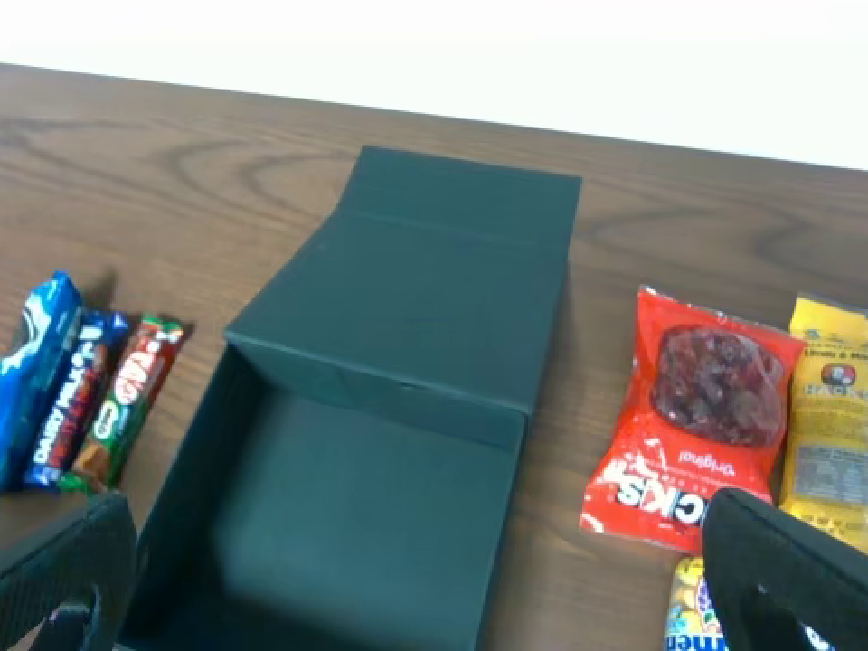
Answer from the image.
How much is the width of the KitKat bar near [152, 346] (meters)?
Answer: roughly 0.032 m
